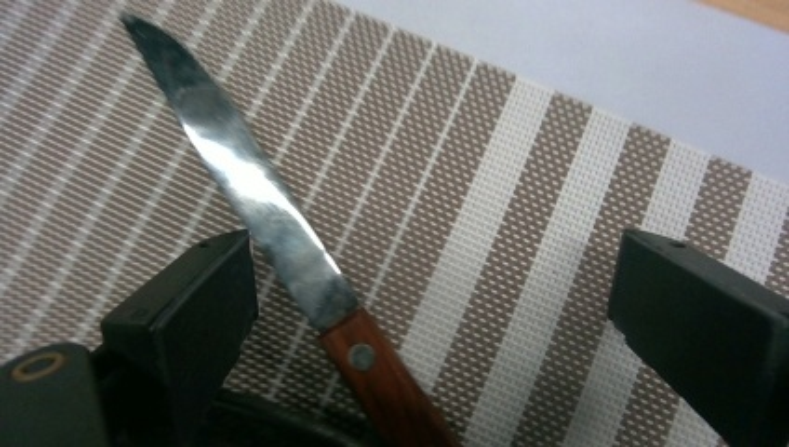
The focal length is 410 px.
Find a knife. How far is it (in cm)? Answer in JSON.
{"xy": [406, 419], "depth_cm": 9.3}
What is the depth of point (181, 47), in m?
0.114
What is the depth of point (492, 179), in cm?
10.8
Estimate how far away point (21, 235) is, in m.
0.107
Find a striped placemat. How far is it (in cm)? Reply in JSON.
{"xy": [471, 181], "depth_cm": 10.8}
